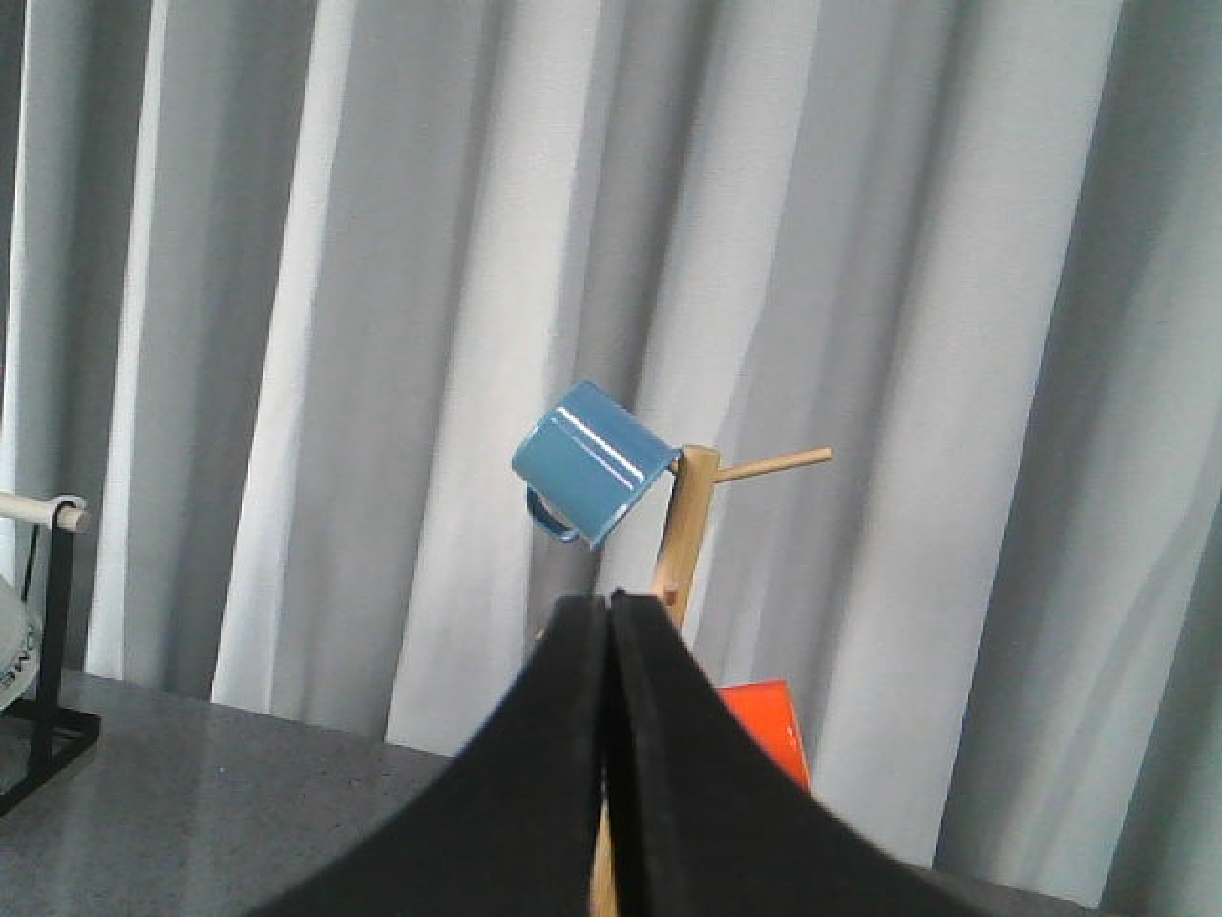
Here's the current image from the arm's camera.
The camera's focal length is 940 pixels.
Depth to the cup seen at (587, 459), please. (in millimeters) 489 mm.
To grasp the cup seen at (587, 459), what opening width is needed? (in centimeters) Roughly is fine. 7 cm wide.
